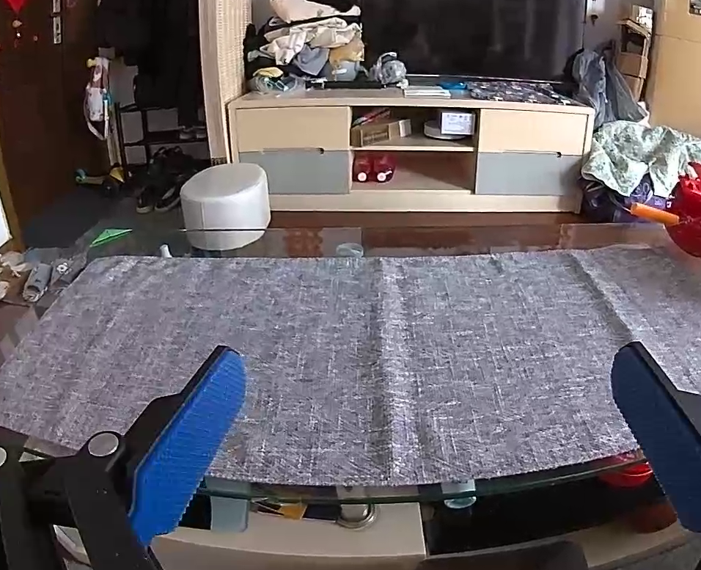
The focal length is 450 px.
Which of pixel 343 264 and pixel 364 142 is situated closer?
pixel 343 264

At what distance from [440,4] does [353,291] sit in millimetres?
1698

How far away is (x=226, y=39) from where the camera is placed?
155.7cm

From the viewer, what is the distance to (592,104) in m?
1.611

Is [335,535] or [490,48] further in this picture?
[490,48]

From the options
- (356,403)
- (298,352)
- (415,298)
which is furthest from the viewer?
(415,298)

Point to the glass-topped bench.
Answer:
(511, 490)

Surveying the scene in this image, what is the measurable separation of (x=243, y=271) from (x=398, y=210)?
1.247 meters

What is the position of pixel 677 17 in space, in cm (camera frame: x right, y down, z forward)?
(145.2, -119.2, 137.6)

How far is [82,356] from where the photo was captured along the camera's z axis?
1.644 feet

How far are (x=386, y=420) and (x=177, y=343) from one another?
273 mm

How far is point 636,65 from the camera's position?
1.567 metres

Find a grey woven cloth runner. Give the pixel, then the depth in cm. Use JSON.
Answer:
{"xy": [387, 337], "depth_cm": 53.1}

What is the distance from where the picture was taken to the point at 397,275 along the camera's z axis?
2.127ft

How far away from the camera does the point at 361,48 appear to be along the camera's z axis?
1767 millimetres

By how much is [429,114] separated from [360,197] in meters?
0.448

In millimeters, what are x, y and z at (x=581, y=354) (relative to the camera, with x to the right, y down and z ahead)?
(261, 88, 471)

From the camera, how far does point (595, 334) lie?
1.630 ft

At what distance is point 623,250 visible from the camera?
67.1 centimetres
